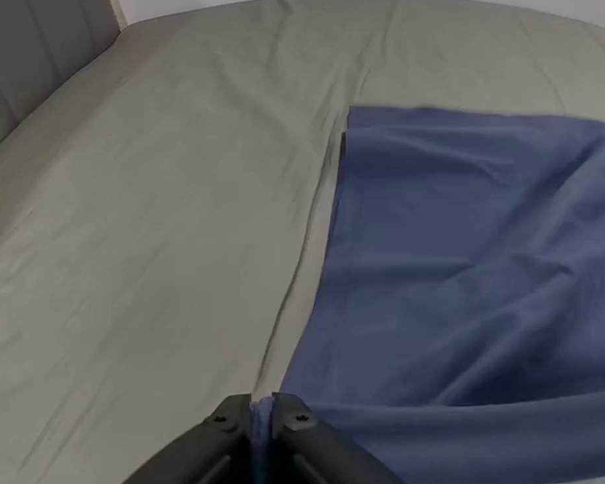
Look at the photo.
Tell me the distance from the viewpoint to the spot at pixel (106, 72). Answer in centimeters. About 59.9 cm.
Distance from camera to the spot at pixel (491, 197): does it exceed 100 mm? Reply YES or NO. YES.
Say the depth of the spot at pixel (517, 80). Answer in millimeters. About 445 mm.
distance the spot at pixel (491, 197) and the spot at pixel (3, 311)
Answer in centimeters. About 44.2 cm.
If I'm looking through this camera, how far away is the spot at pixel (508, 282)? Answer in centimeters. About 23.7 cm.
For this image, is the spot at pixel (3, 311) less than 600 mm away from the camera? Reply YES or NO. YES.
